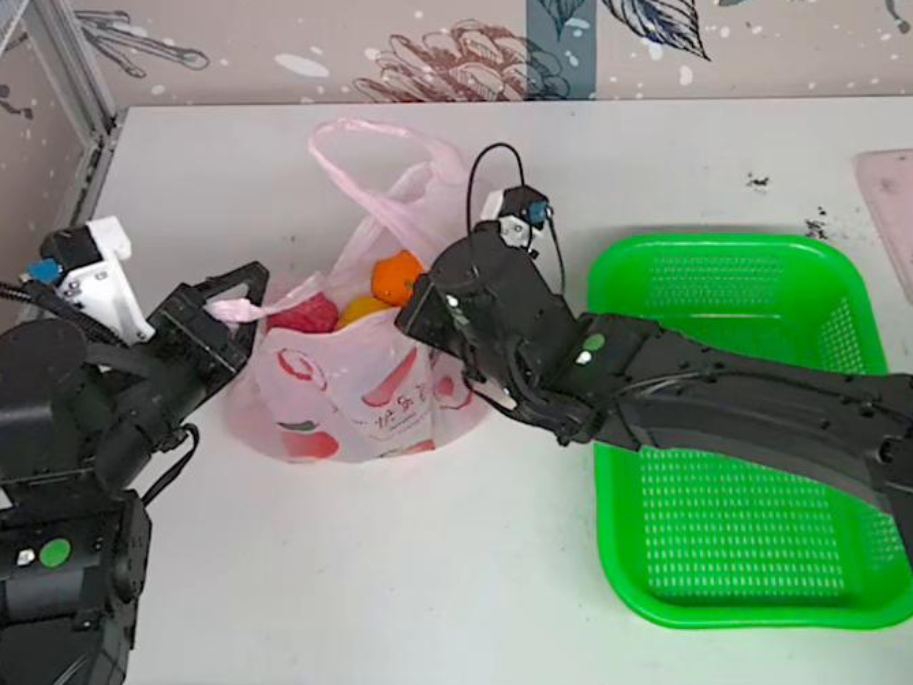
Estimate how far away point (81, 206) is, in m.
1.231
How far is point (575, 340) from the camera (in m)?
0.697
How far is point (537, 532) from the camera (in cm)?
90.0
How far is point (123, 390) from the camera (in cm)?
60.7
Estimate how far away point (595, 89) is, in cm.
127.8
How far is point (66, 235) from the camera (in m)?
0.645
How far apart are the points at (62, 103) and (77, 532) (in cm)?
82.6
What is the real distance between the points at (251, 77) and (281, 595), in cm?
64.0
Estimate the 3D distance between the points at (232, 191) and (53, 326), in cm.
65.4
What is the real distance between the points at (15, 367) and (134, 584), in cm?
13.5
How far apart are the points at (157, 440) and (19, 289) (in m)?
0.131
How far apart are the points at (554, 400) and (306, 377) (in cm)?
25.7
